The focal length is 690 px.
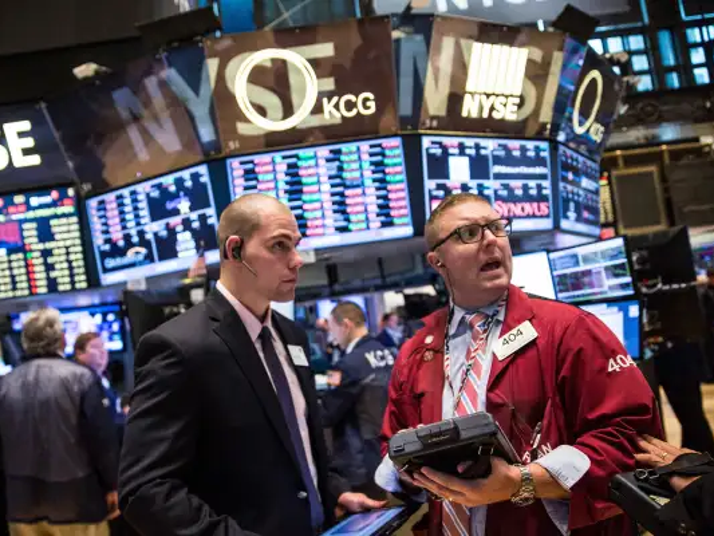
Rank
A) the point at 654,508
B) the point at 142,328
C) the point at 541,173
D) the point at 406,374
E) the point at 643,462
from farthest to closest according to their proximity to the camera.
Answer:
the point at 541,173
the point at 142,328
the point at 406,374
the point at 643,462
the point at 654,508

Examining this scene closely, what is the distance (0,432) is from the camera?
13.8 ft

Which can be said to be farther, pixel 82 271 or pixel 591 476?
pixel 82 271

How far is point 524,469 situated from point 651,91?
11.8 m

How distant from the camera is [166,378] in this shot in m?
1.75

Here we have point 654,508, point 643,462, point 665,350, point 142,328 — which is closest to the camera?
point 654,508

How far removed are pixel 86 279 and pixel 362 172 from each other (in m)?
2.61

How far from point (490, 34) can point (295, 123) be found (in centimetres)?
162

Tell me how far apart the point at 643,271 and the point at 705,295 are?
5.08m

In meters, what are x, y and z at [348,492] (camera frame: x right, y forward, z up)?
(-0.03, 2.18, -0.71)

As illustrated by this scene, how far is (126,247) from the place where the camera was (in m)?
5.63

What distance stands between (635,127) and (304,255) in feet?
28.5

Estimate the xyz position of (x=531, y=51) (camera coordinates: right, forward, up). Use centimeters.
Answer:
(136, 537, 168)

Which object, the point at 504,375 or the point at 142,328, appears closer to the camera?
the point at 504,375

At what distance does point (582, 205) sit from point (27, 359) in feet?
15.6

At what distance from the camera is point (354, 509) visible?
2.08 m

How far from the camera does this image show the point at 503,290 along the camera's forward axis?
1.97m

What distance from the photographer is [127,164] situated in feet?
17.9

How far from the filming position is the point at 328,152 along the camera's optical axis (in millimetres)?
5167

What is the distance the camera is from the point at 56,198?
19.6ft

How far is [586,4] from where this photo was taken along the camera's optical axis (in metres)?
7.22

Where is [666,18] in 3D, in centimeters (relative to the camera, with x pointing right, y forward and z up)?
(547, 1218, 442)

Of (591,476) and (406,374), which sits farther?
(406,374)
